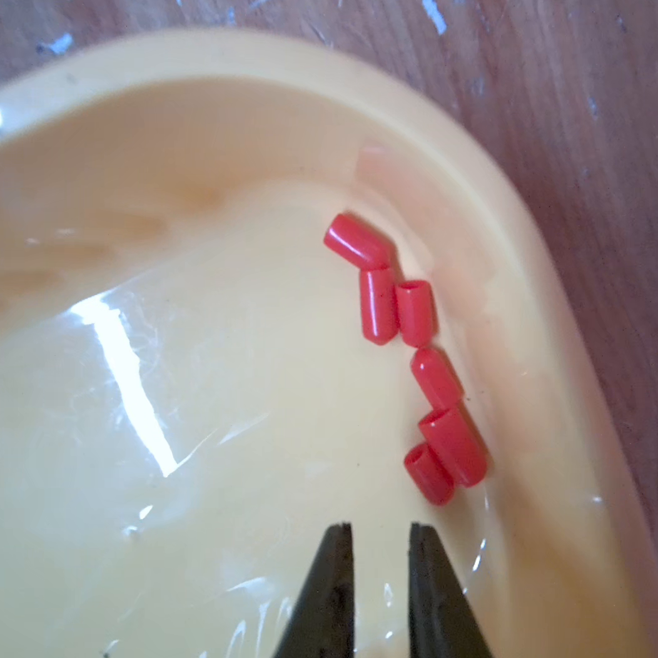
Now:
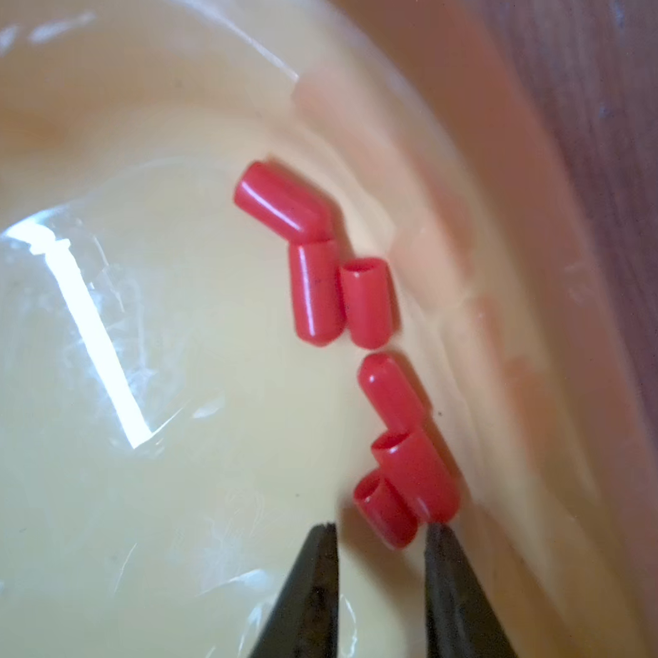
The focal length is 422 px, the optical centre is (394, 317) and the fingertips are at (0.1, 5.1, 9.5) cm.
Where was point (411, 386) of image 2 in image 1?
[450, 374]
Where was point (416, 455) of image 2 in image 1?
[452, 429]
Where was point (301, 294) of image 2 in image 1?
[368, 305]
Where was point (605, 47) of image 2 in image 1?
[584, 128]
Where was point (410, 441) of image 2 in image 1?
[447, 418]
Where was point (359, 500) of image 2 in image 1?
[409, 464]
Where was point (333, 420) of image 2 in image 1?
[388, 403]
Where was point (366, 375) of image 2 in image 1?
[417, 364]
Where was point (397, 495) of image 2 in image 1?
[438, 461]
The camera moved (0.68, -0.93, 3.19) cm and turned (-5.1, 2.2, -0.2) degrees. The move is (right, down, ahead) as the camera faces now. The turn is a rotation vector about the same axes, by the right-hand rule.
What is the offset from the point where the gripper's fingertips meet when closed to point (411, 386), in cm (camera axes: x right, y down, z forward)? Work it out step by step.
Match in image 1: (450, 374)
Lens distortion: small
With the camera's turn undone = (450, 374) rotated by (5.1, -2.2, 0.2) degrees = (433, 336)
Parallax in y = 336 - 386 = -50 px
Pixels from centre = 336 - 317 = 19 px
Depth = (focal length * move down - pixels from centre * move ahead) / parallax = (422 * (-0.93) - 19 * 3.19) / (-50) = (-392.46 - 60.61) / (-50) = -453.07 / (-50) = 9.1 cm
Right of the camera = (x - centre x) * depth / focal length = (411 - 394) * 9.1 / 422 = 0.4 cm
Down from the camera = (y - centre y) * depth / focal length = (386 - 317) * 9.1 / 422 = 1.5 cm
From the fingertips = (right, down, depth) - fingertips = (0.4, 1.5, 9.1) - (0.1, 5.1, 9.5) = (0.3, -3.6, -0.4) cm
Between the fingers? no
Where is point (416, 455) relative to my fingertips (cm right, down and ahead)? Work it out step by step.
Match in image 1: (452, 429)
Lens distortion: small
With the camera's turn undone = (452, 429) rotated by (5.1, -2.2, 0.2) degrees = (434, 389)
Parallax in y = 389 - 455 = -66 px
Pixels from centre = 389 - 317 = 72 px
Depth = (focal length * move down - pixels from centre * move ahead) / parallax = (422 * (-0.93) - 72 * 3.19) / (-66) = (-392.46 - 229.68) / (-66) = -622.14 / (-66) = 9.4 cm
Right of the camera ~ 0.5 cm
Down from the camera ~ 2.9 cm
From the fingertips = (right, down, depth) - fingertips = (0.5, 2.9, 9.4) - (0.1, 5.1, 9.5) = (0.4, -2.2, -0.1) cm
Between the fingers? no
